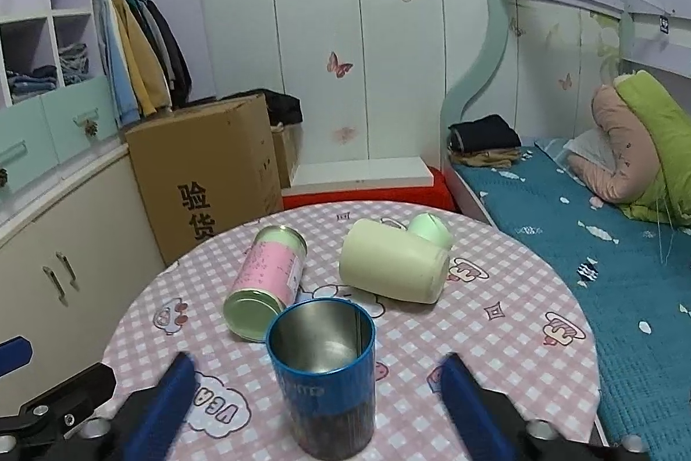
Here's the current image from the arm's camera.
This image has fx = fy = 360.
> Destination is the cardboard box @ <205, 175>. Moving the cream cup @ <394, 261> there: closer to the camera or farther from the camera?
farther
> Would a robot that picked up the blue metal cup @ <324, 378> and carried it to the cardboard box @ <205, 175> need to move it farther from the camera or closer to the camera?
farther
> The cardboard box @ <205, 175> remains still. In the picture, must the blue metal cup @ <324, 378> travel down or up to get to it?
up
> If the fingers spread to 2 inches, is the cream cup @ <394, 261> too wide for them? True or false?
true
